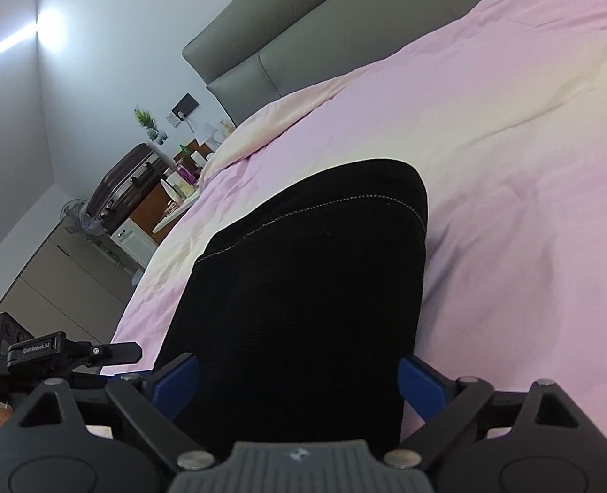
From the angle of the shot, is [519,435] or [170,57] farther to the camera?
[170,57]

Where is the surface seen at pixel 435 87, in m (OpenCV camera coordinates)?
(0.216, -0.267, 0.509)

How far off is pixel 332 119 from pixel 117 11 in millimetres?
1692

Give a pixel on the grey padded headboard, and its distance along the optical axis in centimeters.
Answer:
(305, 58), 115.1 centimeters

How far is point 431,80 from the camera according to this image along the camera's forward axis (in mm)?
531

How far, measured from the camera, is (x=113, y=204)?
2.052 meters

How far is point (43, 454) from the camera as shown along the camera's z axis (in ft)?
0.145

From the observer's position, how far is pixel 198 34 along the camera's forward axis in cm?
145.3

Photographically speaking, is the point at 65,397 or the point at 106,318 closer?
the point at 65,397

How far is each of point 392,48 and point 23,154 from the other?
316.8 centimetres

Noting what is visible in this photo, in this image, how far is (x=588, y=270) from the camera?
182 millimetres

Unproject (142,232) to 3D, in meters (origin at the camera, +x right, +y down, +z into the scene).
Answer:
(-1.003, -0.100, 2.038)

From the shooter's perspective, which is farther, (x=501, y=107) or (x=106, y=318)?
(x=106, y=318)

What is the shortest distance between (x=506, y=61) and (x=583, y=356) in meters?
0.464

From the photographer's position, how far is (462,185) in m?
0.330

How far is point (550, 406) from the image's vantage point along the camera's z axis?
2.60 inches

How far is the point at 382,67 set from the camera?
71.2 cm

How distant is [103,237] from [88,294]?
2.027ft
